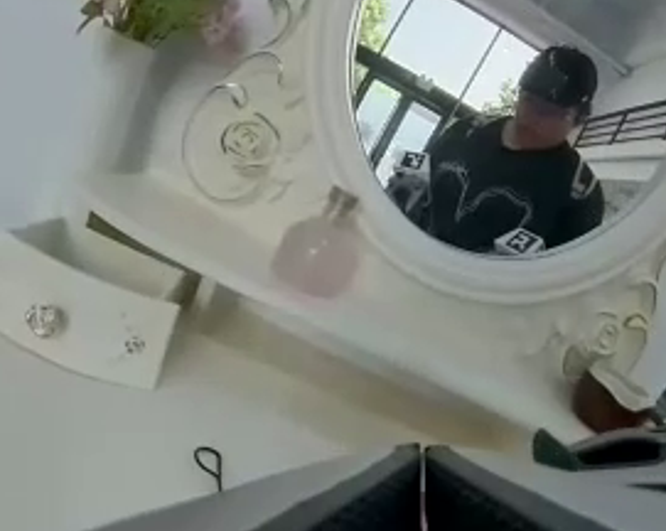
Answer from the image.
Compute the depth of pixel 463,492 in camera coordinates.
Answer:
Its depth is about 8.1 centimetres.
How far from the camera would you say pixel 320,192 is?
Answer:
Roughly 42.8 centimetres from the viewpoint.
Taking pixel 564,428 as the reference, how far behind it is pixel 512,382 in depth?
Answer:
Something like 6.5 centimetres.
